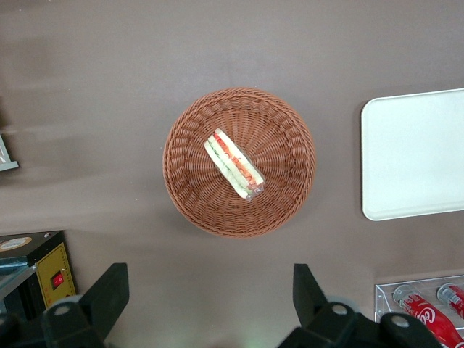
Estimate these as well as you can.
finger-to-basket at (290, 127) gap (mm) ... 424
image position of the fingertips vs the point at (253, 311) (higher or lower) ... higher
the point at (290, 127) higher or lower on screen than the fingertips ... higher
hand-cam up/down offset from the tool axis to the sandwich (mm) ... 19 up
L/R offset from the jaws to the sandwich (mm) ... 14 to the right
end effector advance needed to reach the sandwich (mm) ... 338
